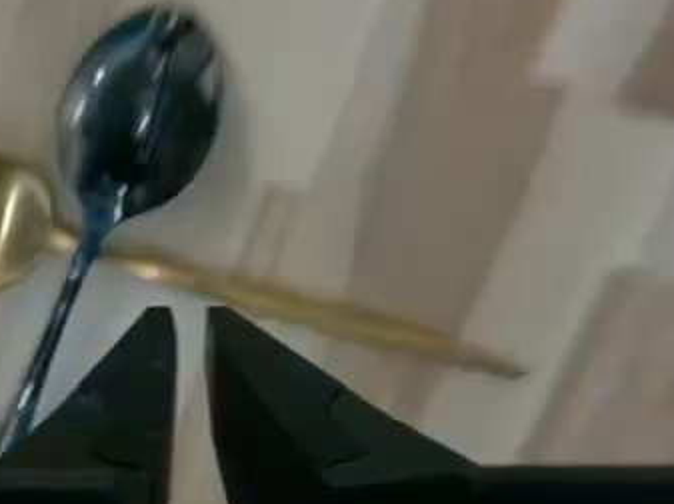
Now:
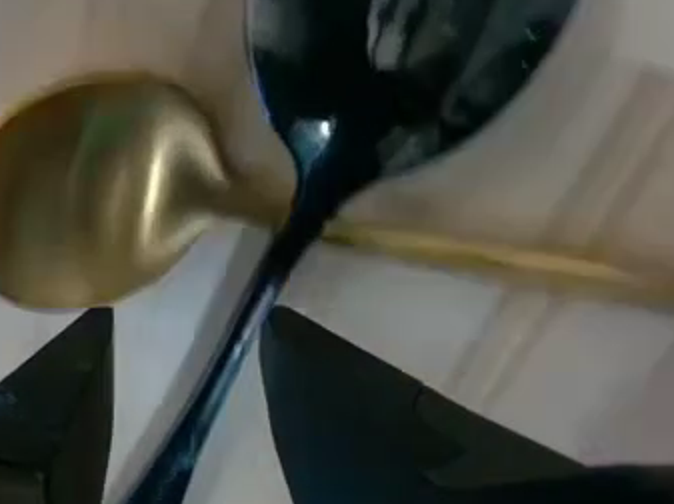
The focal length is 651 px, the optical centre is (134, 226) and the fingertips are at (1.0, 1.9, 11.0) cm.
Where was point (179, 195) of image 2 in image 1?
[27, 230]
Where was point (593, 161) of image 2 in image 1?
[252, 233]
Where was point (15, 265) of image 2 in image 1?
out of view
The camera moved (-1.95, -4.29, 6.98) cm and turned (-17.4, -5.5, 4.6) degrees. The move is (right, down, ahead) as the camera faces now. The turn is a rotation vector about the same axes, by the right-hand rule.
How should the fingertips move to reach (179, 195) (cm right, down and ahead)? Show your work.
In image 1: (27, 230)
Lens distortion: small
With the camera's turn undone = (27, 230) rotated by (17.4, 5.5, -4.6) degrees = (80, 34)
Disparity in y = 34 − 195 = -161 px
Pixels from centre = 34 − 226 = -192 px
Depth = (focal length × move down − pixels from centre × move ahead) / disparity = (651 × (-4.29) − (-192) × 6.98) / (-161) = (-2792.79 − (-1340.16)) / (-161) = -1452.63 / (-161) = 9.0 cm
Right of the camera = (x − centre x) × depth / focal length = (179 − 134) × 9.0 / 651 = 0.6 cm
Down from the camera = (y − centre y) × depth / focal length = (195 − 226) × 9.0 / 651 = -0.4 cm
Offset = (right, down, depth) − fingertips = (0.6, -0.4, 9.0) − (1.0, 1.9, 11.0) = (-0.4, -2.3, -2.0) cm
Between the fingers? no
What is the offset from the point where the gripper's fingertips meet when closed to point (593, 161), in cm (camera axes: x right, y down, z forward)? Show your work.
In image 1: (252, 233)
Lens distortion: small
With the camera's turn undone = (252, 233) rotated by (17.4, 5.5, -4.6) degrees = (317, 14)
Disparity in x = 317 − 593 = -276 px
Pixels from centre = 317 − 134 = 183 px
Depth = (focal length × move right − pixels from centre × move ahead) / disparity = (651 × (-1.95) − 183 × 6.98) / (-276) = (-1269.45 − 1277.34) / (-276) = -2546.79 / (-276) = 9.2 cm
Right of the camera = (x − centre x) × depth / focal length = (593 − 134) × 9.2 / 651 = 6.5 cm
Down from the camera = (y − centre y) × depth / focal length = (161 − 226) × 9.2 / 651 = -0.9 cm
Offset = (right, down, depth) − fingertips = (6.5, -0.9, 9.2) − (1.0, 1.9, 11.0) = (5.5, -2.8, -1.8) cm
Between the fingers? no
